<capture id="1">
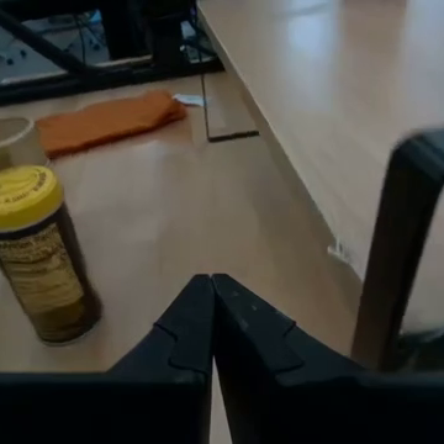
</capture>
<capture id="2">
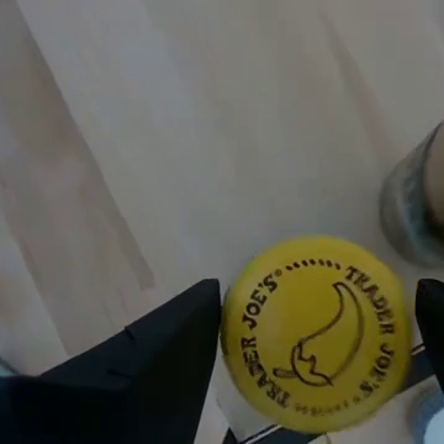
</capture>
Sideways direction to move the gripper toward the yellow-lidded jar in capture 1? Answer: left
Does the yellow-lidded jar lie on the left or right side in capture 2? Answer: right
